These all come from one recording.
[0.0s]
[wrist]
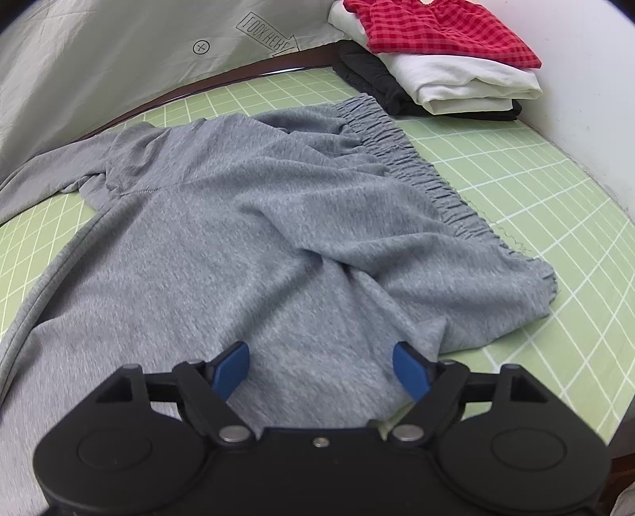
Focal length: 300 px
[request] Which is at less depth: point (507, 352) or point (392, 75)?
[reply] point (507, 352)
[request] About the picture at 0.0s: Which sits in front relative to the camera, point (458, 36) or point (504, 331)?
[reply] point (504, 331)
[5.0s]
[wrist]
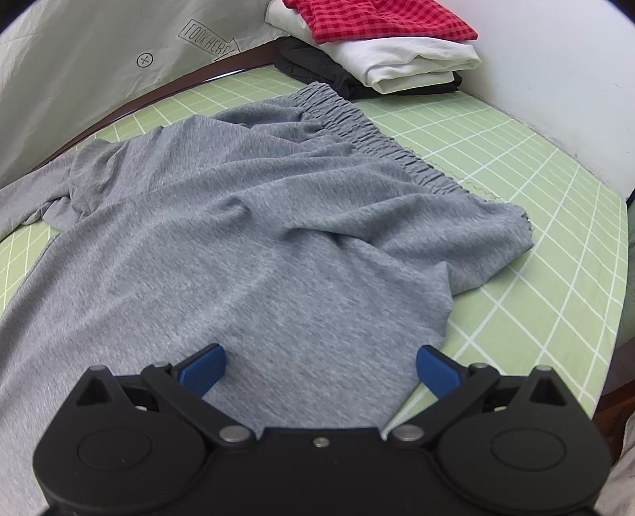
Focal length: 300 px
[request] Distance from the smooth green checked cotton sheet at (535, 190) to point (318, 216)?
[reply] 0.247 m
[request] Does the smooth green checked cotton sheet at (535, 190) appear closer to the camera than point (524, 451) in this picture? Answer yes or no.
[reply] no
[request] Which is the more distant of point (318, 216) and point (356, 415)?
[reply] point (318, 216)
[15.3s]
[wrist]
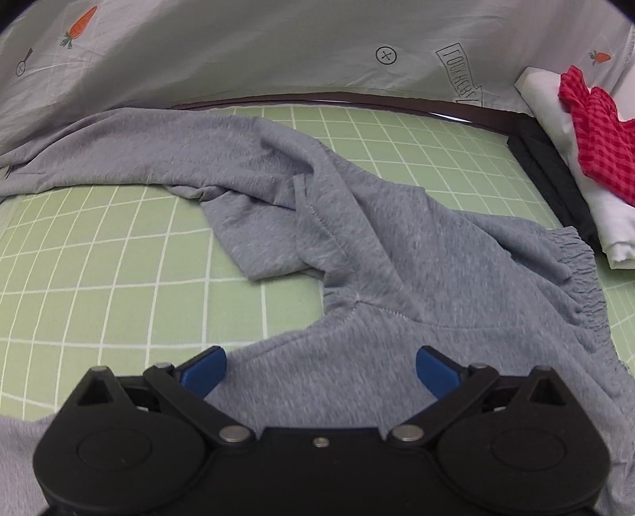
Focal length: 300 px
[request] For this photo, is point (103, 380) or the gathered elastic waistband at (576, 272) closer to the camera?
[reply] point (103, 380)
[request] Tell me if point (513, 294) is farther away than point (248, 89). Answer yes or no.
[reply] no
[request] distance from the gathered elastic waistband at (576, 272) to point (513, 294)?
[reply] 0.110 m
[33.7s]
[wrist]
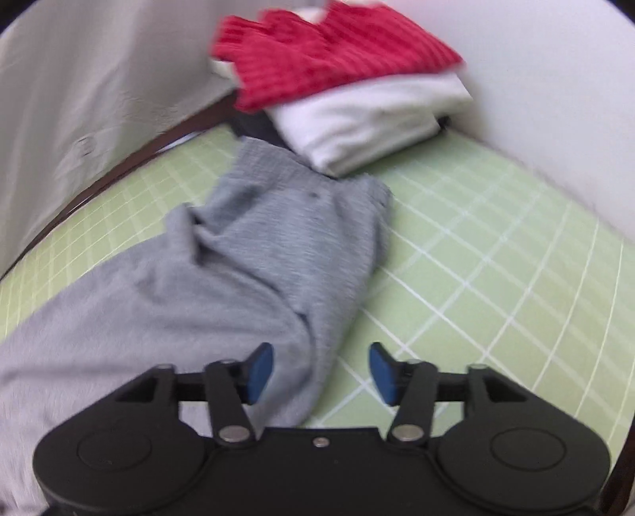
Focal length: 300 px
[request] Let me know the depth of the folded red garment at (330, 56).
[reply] 0.230 m
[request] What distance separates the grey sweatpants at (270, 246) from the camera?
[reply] 0.196 m
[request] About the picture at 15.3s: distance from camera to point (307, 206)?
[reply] 0.200 m
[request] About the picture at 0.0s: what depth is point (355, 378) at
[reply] 0.143 m
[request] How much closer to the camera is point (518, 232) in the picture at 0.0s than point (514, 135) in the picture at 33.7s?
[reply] 0.081 m
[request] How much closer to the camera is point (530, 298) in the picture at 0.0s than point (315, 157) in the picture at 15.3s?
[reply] 0.082 m
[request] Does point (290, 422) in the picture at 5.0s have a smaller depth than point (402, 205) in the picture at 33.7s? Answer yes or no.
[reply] yes
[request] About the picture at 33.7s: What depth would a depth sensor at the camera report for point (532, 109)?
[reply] 0.255 m
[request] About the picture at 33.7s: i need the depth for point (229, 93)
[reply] 0.400 m
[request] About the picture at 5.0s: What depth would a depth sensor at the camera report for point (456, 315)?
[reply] 0.166 m
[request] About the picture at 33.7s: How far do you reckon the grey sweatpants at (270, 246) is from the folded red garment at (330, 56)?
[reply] 0.200 m
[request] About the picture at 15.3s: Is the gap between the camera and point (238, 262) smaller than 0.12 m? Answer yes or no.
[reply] no
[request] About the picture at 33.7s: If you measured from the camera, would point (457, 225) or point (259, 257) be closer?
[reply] point (259, 257)
